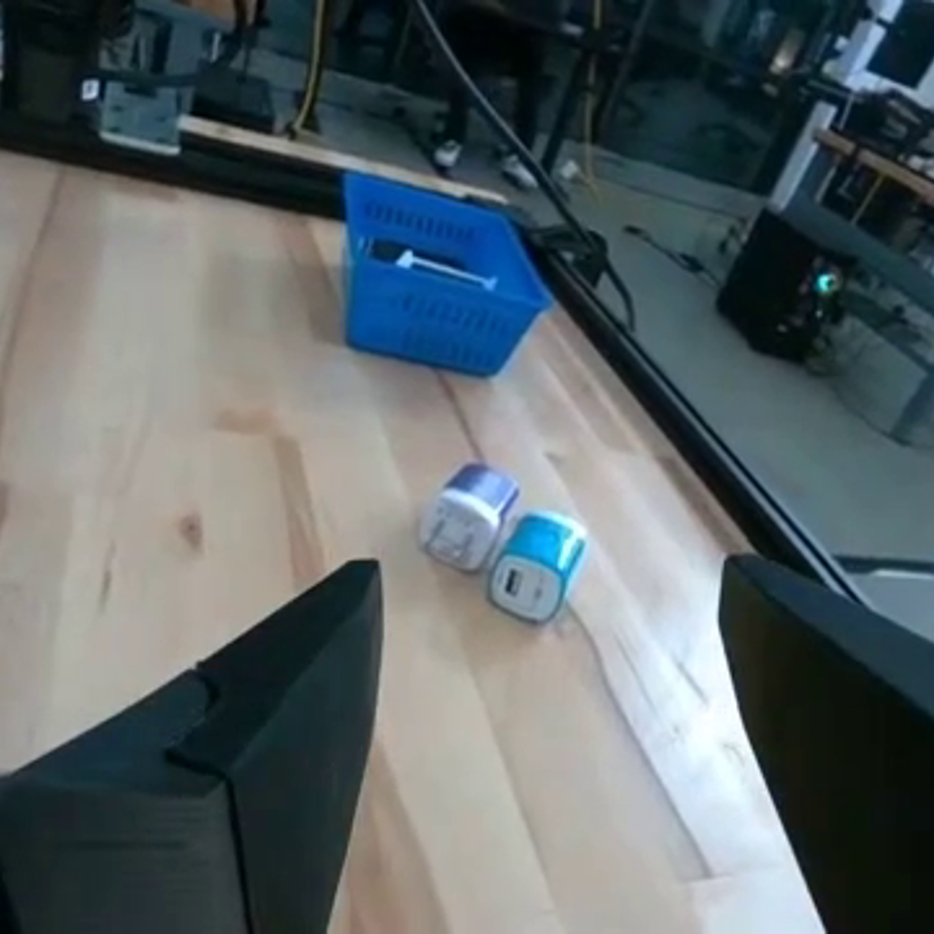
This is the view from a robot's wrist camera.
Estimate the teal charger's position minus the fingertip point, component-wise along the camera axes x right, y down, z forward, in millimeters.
(7, 20, 211)
